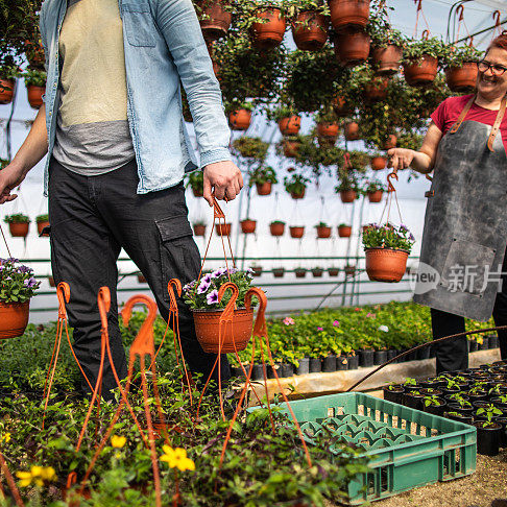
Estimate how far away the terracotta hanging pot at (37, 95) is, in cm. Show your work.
Edges: (35, 85), (35, 109)
Physical size ≈ 23.1 cm
Apparent size = 109 - 85 = 24 px
Focal length ≈ 530 px
Depth = focal length * physical size / apparent size = 530 * 23.1 / 24 = 510.1 cm
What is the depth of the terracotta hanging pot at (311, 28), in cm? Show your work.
Edges: (309, 10), (309, 50)
Physical size ≈ 30.3 cm
Apparent size = 50 - 10 = 40 px
Depth = focal length * physical size / apparent size = 530 * 30.3 / 40 = 401.5 cm
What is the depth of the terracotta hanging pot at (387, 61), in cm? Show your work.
Edges: (387, 44), (387, 74)
Physical size ≈ 24.8 cm
Apparent size = 74 - 44 = 30 px
Depth = focal length * physical size / apparent size = 530 * 24.8 / 30 = 438.1 cm
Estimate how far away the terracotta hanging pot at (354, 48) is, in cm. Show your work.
Edges: (334, 48), (370, 48)
Physical size ≈ 27.4 cm
Apparent size = 370 - 334 = 36 px
Depth = focal length * physical size / apparent size = 530 * 27.4 / 36 = 403.4 cm
